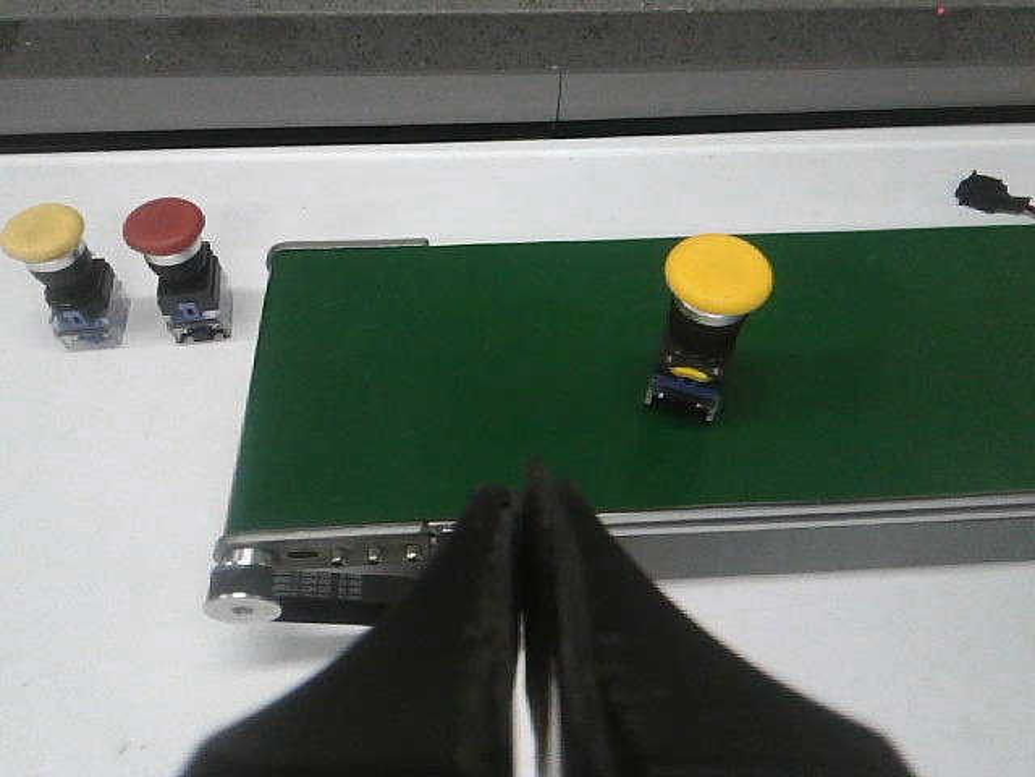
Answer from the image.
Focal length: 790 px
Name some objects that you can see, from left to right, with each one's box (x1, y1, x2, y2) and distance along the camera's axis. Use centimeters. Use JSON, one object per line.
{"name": "black plastic part", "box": [31, 249, 115, 317], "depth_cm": 41.5}
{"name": "black plastic part", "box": [149, 241, 222, 316], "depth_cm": 41.9}
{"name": "black plastic part", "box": [184, 487, 518, 777], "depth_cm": 6.6}
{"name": "black plastic part", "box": [524, 469, 910, 777], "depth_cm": 6.5}
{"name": "black plastic part", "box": [655, 298, 746, 379], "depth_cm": 30.6}
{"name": "black plastic part", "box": [956, 170, 1033, 214], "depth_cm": 51.8}

